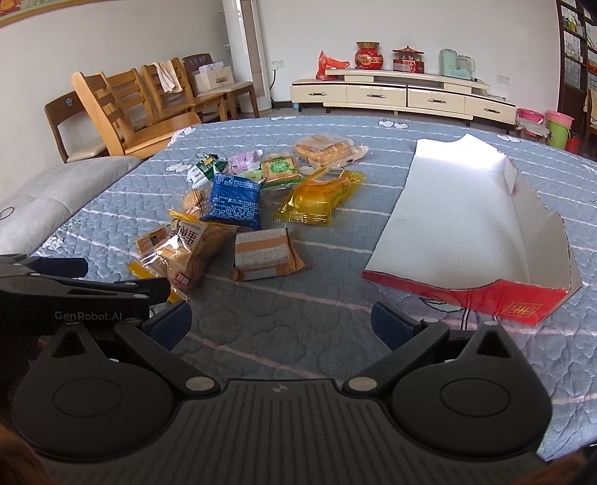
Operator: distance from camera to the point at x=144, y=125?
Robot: About 1404 millimetres.
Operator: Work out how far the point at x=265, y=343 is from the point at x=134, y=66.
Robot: About 2246 millimetres.
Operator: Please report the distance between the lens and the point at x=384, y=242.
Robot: About 255 millimetres.
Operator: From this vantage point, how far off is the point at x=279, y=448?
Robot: About 38 millimetres.
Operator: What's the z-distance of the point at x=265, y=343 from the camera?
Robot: About 191 millimetres.
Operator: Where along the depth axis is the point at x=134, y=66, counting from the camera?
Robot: About 1581 millimetres.
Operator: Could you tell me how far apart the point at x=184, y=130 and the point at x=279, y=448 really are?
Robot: About 832 millimetres.
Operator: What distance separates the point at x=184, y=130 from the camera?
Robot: About 736 millimetres.
